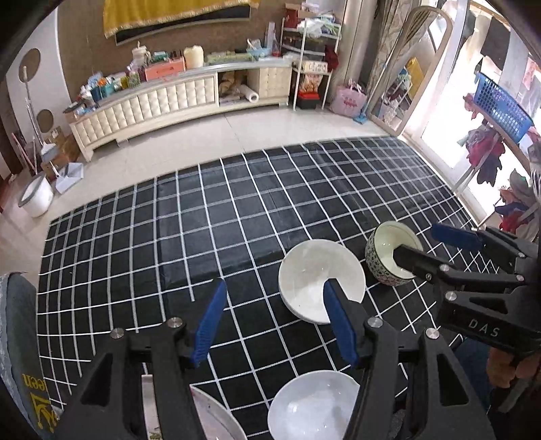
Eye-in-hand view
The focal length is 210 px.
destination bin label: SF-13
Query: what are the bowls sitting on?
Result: a black cloth with white grid lines
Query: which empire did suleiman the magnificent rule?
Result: the ottoman empire
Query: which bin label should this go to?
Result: it should go to bin SF-13.
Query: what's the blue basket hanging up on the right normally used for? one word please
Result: storage
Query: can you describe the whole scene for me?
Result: several pale bowls sit on a table covered with a black cloth that has a white grid pattern, with black gripper parts reaching in from the bottom and right. behind it there's a tiled floor and a long white cabinet with lots of small items on top. clothes are hanging on the right side by a bright window or door.
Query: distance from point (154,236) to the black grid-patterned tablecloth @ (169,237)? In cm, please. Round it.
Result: Roughly 3 cm.
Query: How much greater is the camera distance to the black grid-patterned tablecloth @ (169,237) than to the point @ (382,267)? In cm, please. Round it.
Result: Around 6 cm deeper.
